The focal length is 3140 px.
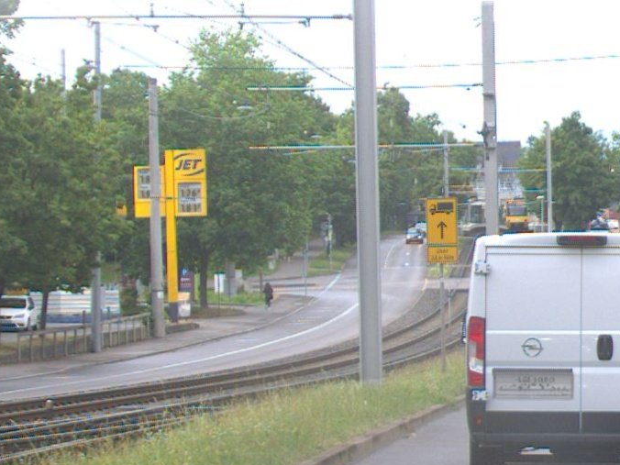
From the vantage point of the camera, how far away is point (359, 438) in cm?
3384

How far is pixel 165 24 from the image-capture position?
46.2 meters

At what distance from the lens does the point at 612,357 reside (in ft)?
87.6

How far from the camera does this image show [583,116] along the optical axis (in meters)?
60.3

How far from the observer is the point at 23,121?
8041cm
